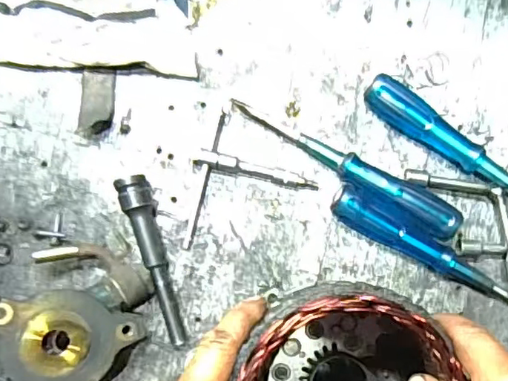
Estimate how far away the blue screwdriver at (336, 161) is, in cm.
42.1
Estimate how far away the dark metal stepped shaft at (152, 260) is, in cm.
40.4
